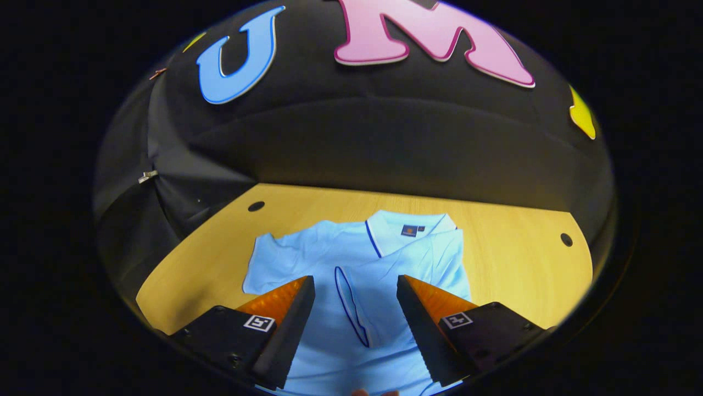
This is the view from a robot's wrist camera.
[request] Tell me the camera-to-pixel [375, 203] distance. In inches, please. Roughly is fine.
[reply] 16 in.
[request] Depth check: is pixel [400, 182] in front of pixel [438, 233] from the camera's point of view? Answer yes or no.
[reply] no
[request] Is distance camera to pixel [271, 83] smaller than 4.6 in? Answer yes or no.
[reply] no
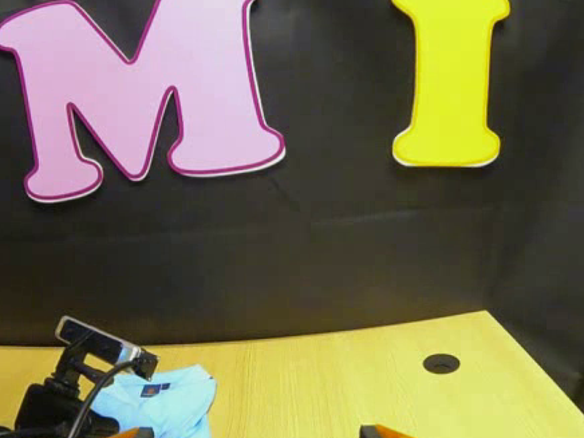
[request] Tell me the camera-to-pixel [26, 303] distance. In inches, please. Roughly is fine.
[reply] 25 in.
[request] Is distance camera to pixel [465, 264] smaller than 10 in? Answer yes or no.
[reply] no
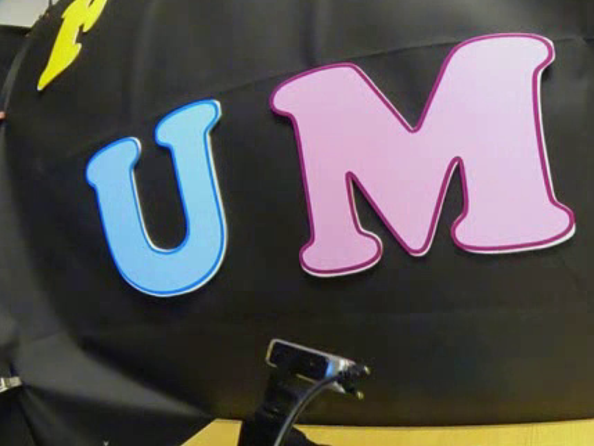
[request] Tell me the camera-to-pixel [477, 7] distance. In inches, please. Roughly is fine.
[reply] 19 in.
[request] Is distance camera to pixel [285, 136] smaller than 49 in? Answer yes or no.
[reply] yes
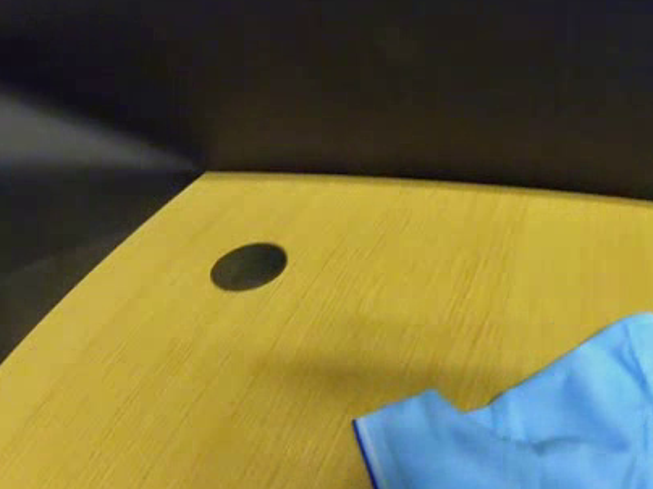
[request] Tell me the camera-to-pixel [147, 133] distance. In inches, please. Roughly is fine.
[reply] 17 in.
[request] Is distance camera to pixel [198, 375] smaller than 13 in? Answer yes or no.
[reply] yes
